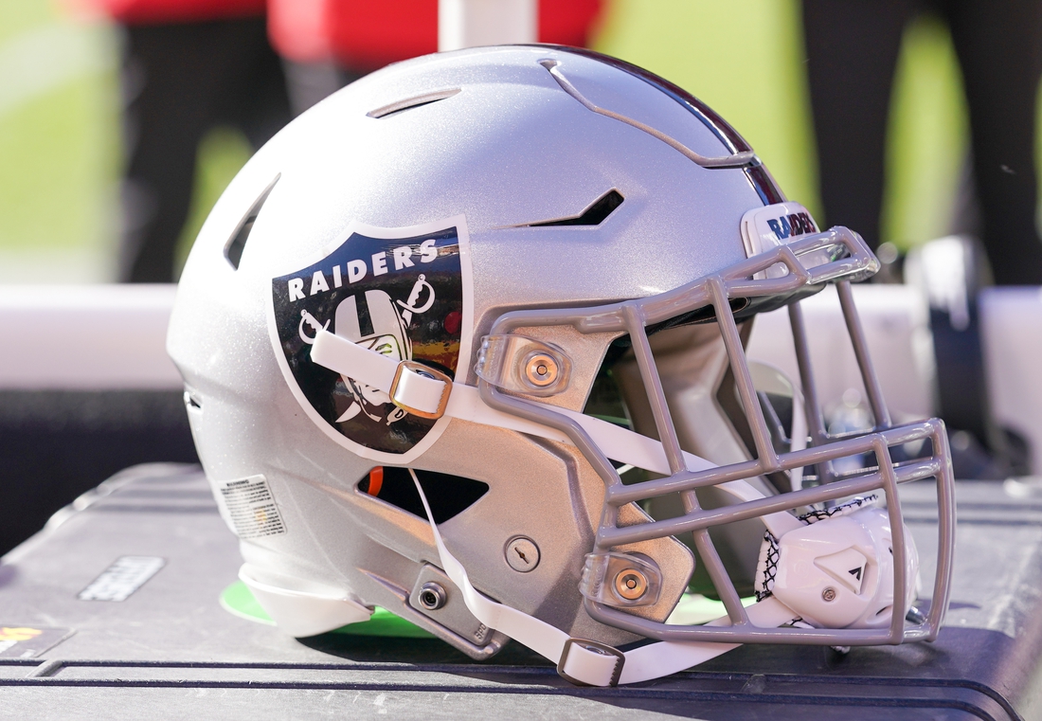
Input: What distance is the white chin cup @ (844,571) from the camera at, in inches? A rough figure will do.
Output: About 33 inches.
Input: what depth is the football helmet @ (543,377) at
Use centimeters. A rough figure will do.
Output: That's 82 centimeters.
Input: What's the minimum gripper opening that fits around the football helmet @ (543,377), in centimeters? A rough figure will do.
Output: roughly 26 centimeters
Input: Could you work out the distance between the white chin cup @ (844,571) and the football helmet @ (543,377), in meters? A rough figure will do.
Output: Close to 0.15 meters.
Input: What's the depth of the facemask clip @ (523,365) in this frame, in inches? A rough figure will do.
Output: Close to 32 inches.
